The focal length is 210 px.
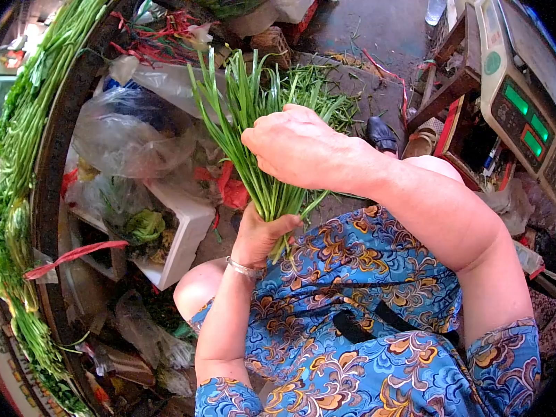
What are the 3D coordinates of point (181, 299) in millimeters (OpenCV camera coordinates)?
(-180, 172, 347)

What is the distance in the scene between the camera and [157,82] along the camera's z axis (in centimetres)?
36.9

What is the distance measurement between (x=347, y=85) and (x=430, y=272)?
64.3 cm

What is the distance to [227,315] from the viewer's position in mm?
288

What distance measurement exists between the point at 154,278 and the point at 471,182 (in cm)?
110.0

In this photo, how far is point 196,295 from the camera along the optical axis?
34.5cm

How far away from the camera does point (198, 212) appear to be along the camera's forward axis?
70.3cm

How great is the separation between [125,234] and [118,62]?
24.26 inches

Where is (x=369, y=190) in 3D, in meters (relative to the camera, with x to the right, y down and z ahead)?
(0.080, -0.016, 0.175)

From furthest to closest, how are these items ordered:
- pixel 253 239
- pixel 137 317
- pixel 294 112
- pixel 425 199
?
pixel 137 317
pixel 253 239
pixel 294 112
pixel 425 199

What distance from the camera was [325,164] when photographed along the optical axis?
17.8cm

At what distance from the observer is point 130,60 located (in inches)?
10.16

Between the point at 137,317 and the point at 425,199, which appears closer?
the point at 425,199

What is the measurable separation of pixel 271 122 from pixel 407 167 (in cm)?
13.9

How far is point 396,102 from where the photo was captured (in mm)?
582

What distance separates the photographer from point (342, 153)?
0.578 feet

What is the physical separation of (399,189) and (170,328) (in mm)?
1235

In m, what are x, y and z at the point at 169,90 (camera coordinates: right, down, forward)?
(-0.254, -0.280, 0.399)

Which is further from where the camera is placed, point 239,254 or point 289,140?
point 239,254

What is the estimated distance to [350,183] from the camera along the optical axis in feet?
0.58

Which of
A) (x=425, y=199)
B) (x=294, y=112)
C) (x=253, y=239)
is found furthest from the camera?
(x=253, y=239)

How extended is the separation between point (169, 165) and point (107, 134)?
247 mm
